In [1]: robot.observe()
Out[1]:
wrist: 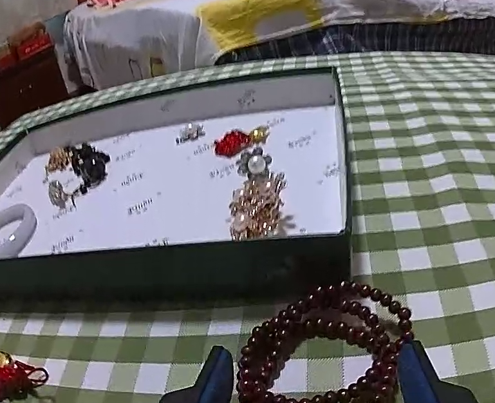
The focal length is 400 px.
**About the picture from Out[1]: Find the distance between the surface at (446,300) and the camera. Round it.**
roughly 15 cm

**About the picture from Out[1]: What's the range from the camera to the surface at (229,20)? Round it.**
roughly 58 cm

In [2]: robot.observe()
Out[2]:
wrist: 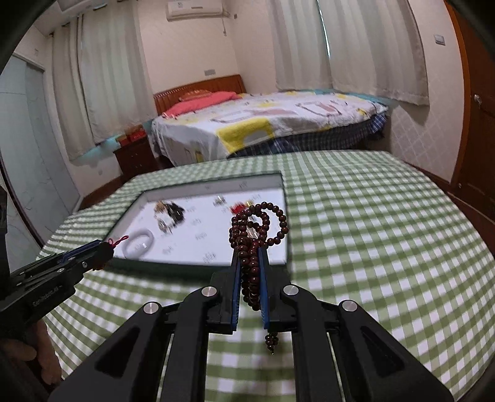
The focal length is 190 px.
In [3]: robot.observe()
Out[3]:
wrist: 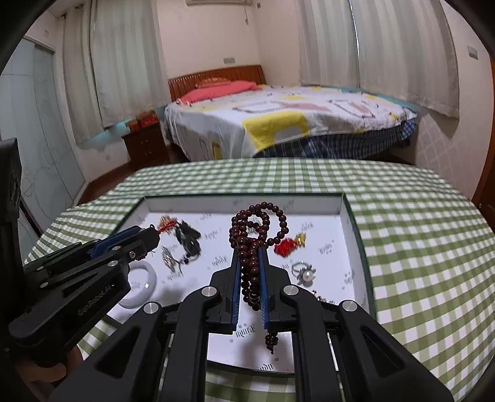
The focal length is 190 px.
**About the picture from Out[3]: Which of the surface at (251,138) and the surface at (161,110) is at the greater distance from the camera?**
the surface at (161,110)

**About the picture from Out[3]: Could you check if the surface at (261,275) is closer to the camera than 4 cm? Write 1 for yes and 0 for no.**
0

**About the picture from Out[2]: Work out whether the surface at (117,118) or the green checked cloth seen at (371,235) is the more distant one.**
the surface at (117,118)

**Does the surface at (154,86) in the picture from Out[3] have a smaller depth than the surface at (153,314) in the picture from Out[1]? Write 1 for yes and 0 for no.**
0

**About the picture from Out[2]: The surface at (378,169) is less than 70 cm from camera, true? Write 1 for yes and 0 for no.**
1

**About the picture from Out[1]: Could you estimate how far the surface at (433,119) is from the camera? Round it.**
roughly 28 cm

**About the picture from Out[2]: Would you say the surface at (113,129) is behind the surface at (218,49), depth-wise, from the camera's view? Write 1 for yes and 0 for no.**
0

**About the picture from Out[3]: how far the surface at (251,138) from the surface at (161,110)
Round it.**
roughly 208 cm

